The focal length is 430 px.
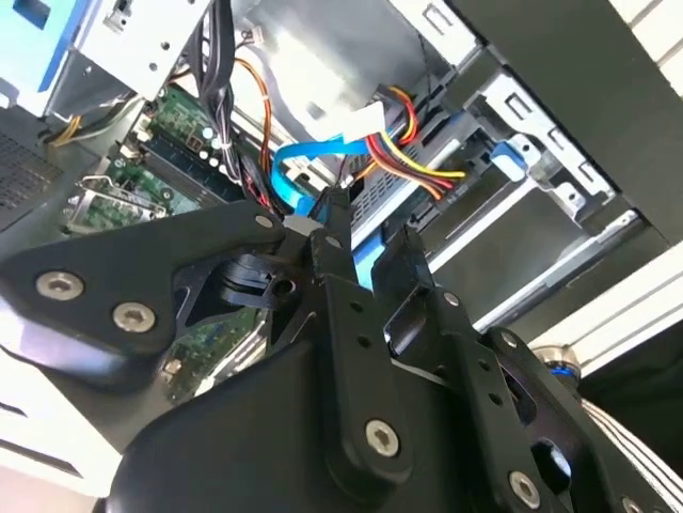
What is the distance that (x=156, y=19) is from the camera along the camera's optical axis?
15.9 centimetres

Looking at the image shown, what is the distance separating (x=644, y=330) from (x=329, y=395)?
20.43 inches

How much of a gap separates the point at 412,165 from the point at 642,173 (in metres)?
0.10

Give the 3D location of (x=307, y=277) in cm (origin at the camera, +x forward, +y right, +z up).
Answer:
(10.6, -0.8, -0.6)

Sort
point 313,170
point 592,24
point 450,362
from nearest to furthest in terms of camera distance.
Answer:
point 450,362 < point 592,24 < point 313,170

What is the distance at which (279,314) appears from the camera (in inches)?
4.32

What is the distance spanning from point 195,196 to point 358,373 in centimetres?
30.2

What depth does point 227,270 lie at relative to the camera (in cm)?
10.1

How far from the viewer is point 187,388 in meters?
0.45

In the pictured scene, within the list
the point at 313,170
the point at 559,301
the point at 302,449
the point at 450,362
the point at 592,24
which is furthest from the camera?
the point at 313,170

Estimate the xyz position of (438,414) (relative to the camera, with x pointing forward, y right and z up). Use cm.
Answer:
(8.2, 1.9, -3.1)

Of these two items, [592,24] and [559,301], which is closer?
[592,24]

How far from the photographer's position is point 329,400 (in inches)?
2.70

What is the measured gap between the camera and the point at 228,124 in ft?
0.85

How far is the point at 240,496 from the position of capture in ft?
0.17

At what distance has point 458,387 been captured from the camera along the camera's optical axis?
86 millimetres

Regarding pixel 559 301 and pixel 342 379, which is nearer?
pixel 342 379

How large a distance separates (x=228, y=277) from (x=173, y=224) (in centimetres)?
1.9

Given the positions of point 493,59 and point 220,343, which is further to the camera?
point 220,343

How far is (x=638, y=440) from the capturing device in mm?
683

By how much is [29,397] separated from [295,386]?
0.131 feet

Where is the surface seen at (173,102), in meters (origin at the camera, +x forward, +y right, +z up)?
(0.318, -0.125, 0.115)

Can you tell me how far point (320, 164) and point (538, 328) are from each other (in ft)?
0.70
